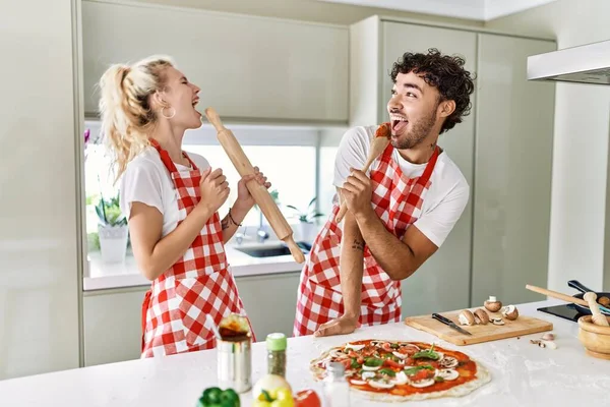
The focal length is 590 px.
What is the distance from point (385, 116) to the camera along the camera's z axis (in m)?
2.83

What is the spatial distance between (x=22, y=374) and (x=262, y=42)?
68.6 inches

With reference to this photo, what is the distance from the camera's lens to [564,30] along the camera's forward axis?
315 centimetres

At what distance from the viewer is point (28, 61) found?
2.22 meters

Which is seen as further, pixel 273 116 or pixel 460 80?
pixel 273 116

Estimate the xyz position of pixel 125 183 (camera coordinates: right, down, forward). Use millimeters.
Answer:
(-510, -56, 1678)

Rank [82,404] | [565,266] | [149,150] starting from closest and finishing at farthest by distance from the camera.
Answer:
[82,404] → [149,150] → [565,266]

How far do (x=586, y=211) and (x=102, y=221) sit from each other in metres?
2.44

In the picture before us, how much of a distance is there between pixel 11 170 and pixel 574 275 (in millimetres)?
2764

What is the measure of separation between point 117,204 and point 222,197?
1260mm

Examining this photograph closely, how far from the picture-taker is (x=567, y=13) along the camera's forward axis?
312 centimetres

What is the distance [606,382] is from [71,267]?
189cm

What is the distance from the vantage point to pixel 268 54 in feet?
9.09

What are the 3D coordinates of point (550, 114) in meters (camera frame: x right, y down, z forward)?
(1.34, -0.49, 3.22)

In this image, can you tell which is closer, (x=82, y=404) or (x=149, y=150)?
(x=82, y=404)

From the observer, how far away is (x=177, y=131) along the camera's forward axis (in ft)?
6.07

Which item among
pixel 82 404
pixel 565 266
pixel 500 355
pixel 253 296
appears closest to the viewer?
pixel 82 404

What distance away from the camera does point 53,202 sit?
229 cm

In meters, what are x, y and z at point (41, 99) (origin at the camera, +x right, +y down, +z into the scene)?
(-1.00, -0.40, 2.24)

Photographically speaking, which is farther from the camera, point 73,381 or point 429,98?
point 429,98

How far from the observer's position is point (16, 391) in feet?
4.01

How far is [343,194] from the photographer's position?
5.89ft

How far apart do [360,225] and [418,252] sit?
251 millimetres
